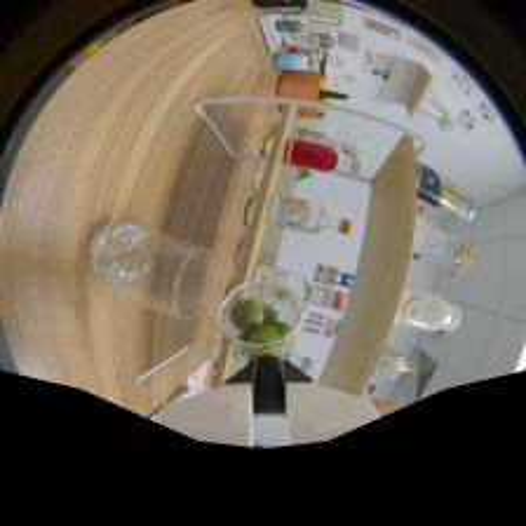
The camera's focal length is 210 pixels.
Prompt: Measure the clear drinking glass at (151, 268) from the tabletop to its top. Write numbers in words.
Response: Fourteen centimetres

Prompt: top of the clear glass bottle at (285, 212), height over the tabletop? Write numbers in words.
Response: Twenty-five centimetres

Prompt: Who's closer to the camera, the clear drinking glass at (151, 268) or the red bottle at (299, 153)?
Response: The clear drinking glass

